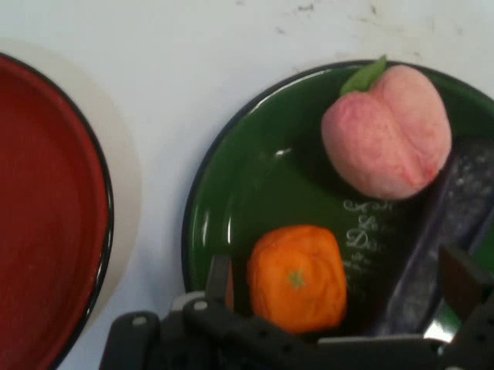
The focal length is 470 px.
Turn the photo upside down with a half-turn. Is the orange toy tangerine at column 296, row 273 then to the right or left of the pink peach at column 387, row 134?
right
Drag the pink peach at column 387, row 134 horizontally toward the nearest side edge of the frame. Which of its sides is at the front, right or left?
right
